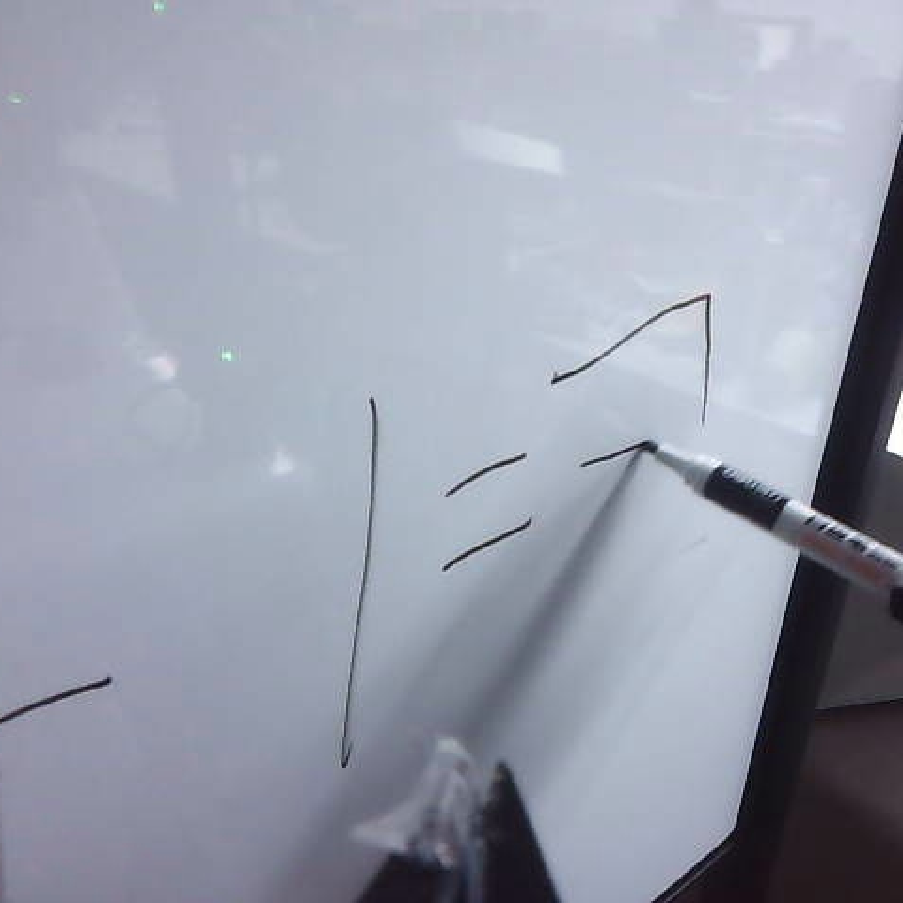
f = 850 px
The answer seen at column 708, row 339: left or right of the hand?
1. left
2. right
2
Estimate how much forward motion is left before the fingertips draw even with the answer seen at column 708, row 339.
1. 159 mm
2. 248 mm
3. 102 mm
2
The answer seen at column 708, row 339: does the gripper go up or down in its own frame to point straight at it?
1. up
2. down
2
